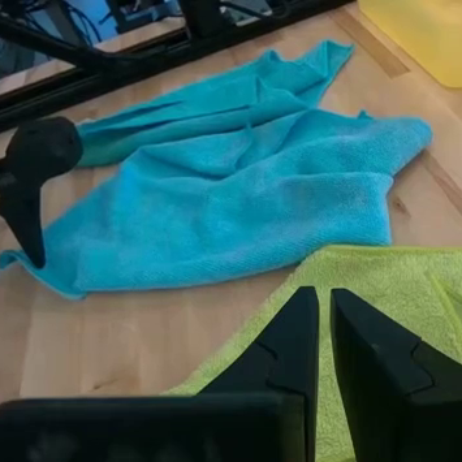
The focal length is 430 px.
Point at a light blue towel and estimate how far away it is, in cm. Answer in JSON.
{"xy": [253, 180], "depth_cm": 35.3}
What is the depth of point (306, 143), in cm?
36.8
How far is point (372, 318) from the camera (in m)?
0.09
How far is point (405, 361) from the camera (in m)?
0.07
